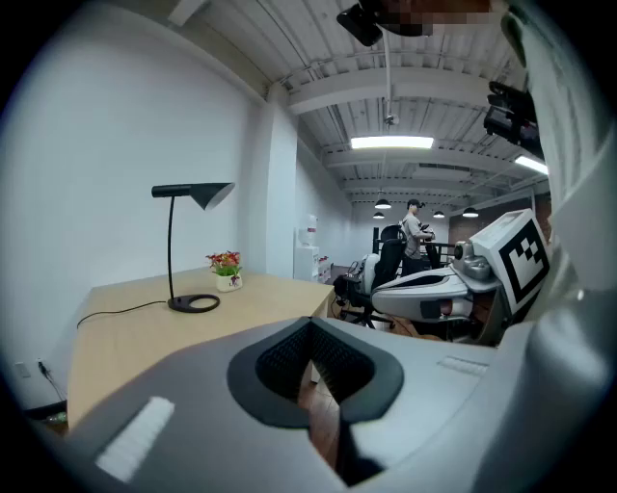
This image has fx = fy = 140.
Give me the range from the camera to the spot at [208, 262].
1.0 m.
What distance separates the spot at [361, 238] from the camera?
5.3 m.
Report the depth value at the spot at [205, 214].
1.0 m.
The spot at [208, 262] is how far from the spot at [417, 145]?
2.9 m.
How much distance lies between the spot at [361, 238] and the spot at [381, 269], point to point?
4.3 m.
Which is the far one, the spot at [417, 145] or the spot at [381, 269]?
The spot at [417, 145].
